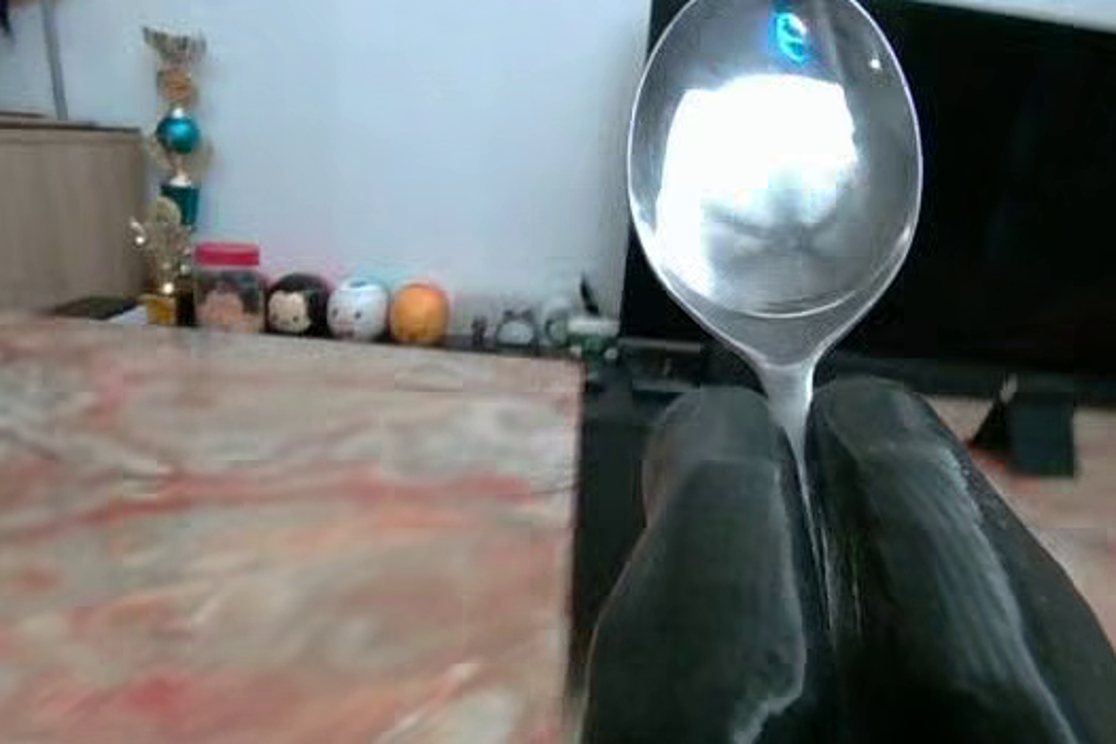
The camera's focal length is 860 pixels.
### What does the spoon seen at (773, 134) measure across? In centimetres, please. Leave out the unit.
4.1

